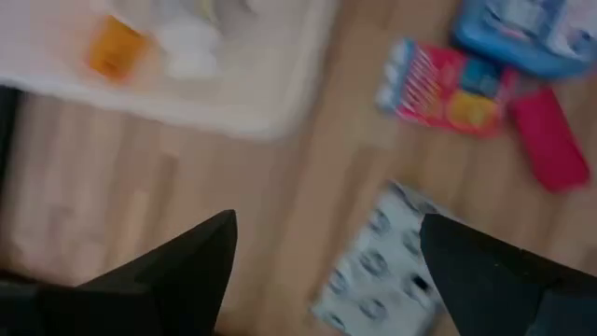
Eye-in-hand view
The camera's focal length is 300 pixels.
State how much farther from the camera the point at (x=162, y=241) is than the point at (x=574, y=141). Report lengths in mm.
77

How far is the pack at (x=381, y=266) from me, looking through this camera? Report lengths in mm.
378

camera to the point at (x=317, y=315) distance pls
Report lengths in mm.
418

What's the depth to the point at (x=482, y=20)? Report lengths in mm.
322

